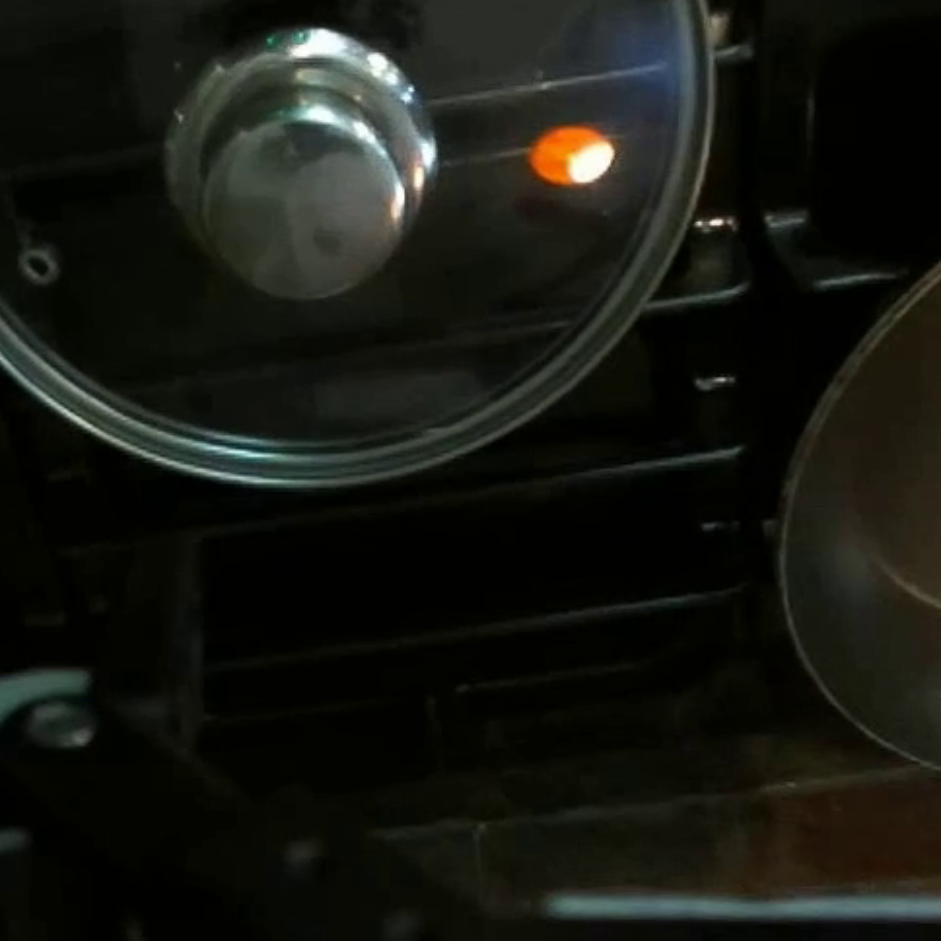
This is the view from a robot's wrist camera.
1. Tell me how wide the knob near [302, 139] is. I need it in cm.
6.1
2. the depth at the knob near [302, 139], in cm?
30.8
